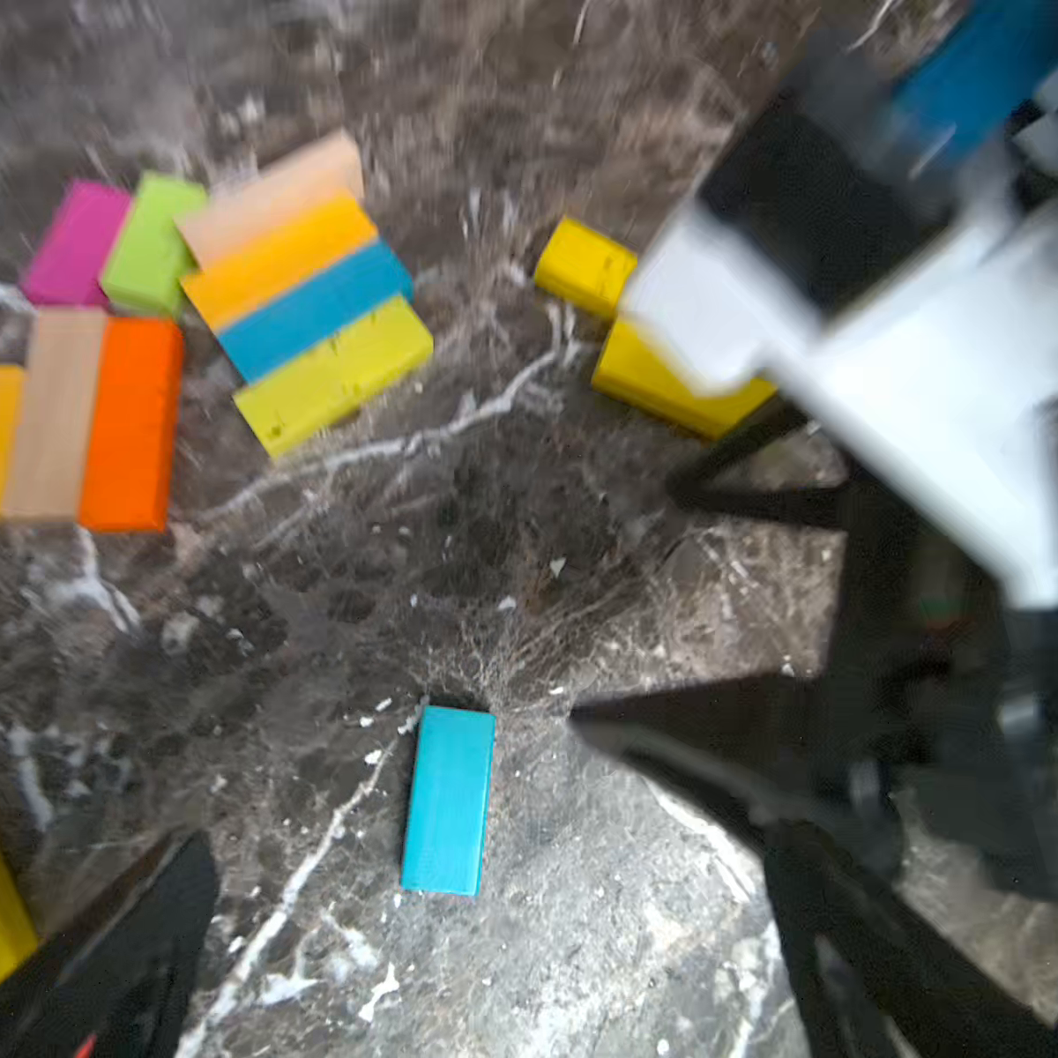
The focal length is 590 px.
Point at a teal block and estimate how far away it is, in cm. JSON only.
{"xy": [447, 797], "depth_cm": 22.5}
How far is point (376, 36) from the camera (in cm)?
34.0
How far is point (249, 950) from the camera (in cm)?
21.8
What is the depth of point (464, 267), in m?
0.305
